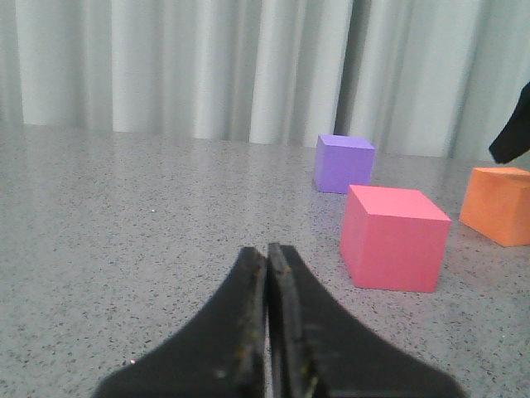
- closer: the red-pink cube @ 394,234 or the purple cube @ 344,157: The red-pink cube.
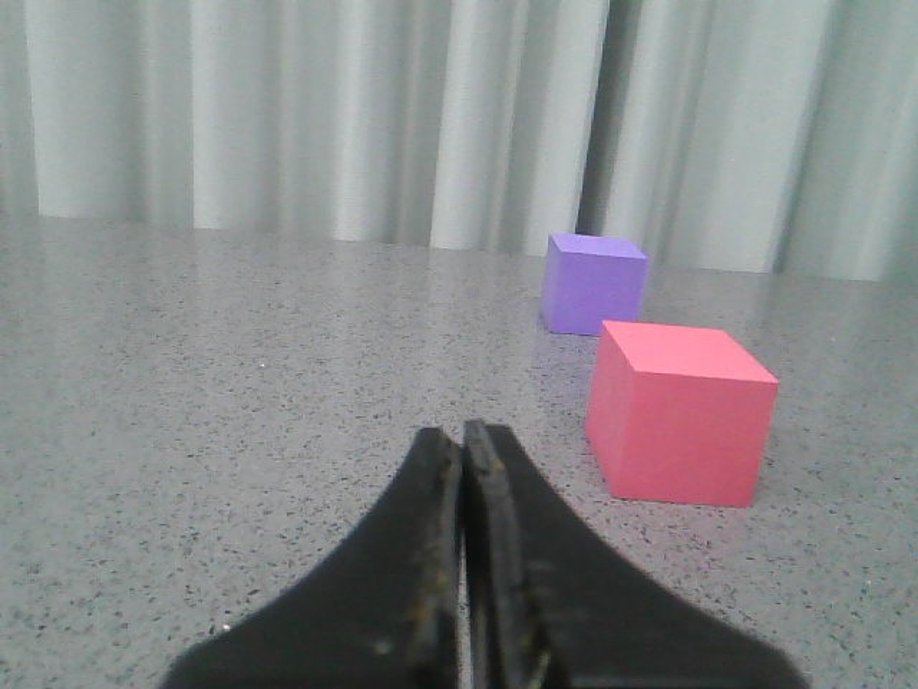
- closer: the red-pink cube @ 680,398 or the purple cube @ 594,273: The red-pink cube.
